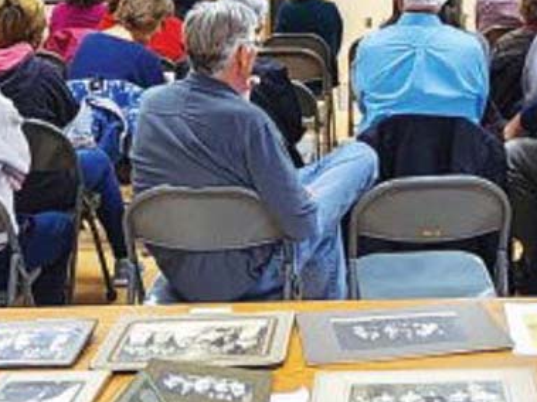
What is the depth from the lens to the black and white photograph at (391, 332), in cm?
197.8
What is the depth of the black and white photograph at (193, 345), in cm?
195.7
